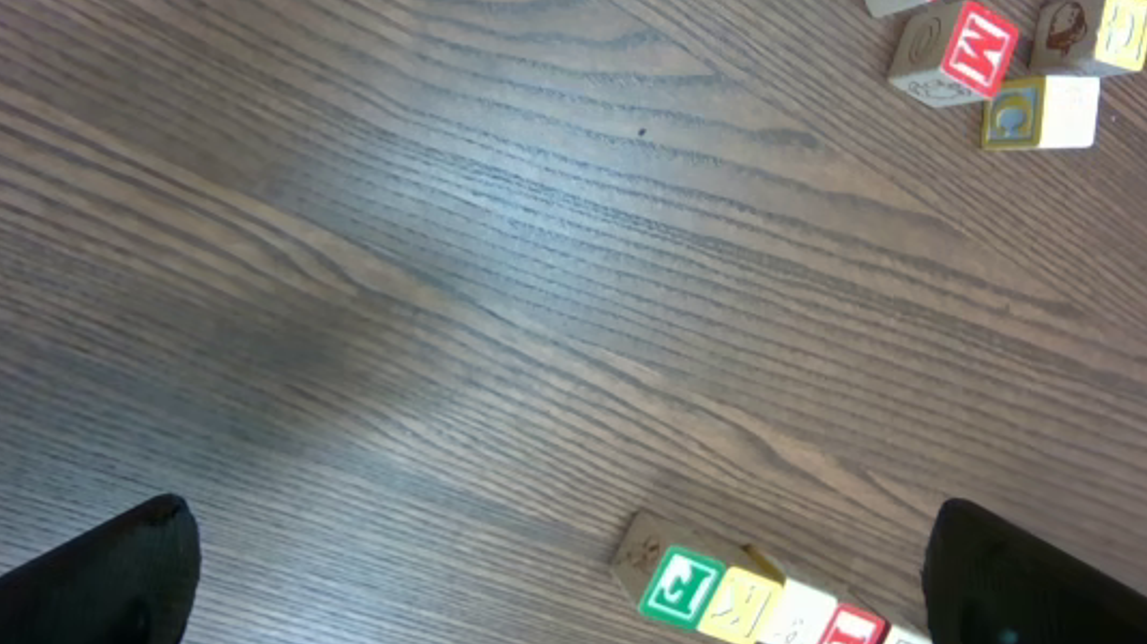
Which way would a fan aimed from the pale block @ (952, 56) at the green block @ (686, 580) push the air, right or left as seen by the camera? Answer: left
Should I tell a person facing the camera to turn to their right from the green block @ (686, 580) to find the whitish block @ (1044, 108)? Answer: no
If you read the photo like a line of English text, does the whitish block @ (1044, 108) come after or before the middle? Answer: after
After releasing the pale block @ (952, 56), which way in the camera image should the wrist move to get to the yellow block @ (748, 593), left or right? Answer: left
